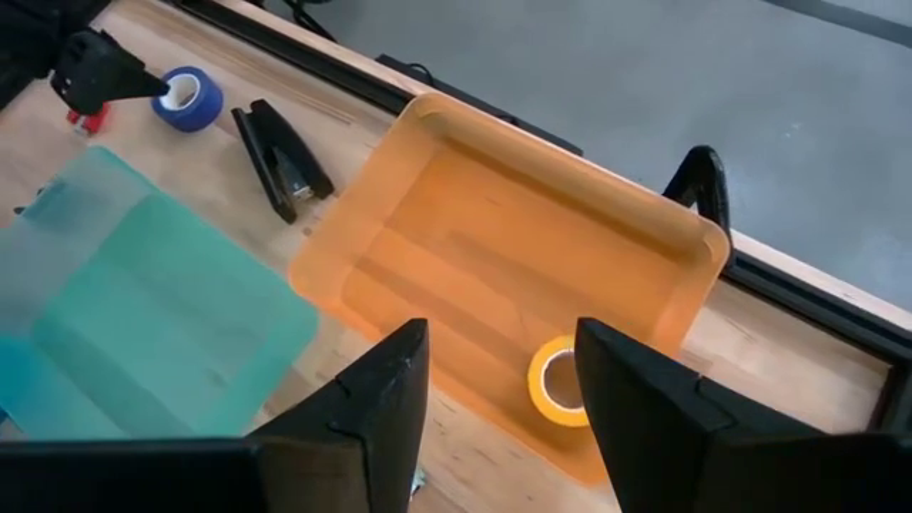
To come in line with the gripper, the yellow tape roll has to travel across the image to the left.
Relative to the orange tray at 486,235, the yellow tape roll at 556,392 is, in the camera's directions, 49 millimetres to the right, 118 millimetres down and 49 millimetres back.
